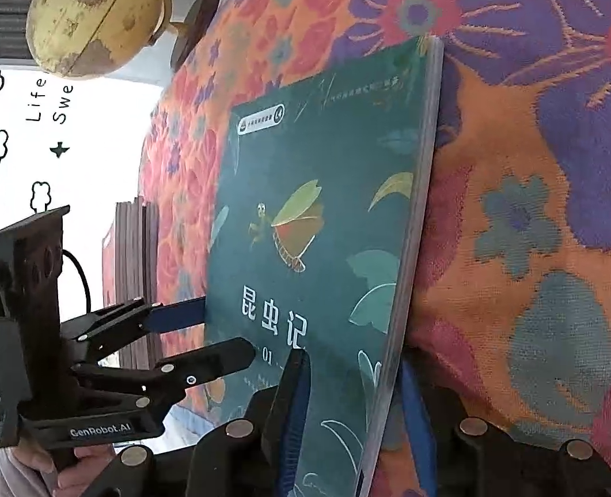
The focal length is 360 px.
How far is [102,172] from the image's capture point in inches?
60.58

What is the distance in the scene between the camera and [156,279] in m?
0.384

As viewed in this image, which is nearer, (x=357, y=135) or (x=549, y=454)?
(x=549, y=454)

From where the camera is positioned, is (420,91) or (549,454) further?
(420,91)

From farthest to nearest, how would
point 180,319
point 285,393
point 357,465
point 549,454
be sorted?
point 180,319 > point 357,465 > point 285,393 > point 549,454

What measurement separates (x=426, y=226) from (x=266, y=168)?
107mm

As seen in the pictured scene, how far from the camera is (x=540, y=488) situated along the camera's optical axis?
5.4 cm

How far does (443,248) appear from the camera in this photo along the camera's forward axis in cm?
10.2

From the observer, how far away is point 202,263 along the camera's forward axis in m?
0.268

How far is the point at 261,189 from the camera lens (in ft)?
0.629

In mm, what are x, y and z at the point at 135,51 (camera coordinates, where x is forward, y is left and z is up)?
(385, 237, 266)

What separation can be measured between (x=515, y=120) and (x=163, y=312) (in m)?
0.233

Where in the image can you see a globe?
(96, 11)

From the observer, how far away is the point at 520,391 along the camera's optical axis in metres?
0.078

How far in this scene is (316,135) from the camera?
0.505 feet

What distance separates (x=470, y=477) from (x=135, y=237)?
1.401 ft

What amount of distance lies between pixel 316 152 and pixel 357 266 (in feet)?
0.188

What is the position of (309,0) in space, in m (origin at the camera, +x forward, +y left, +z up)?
(0.172, 0.002, 0.146)
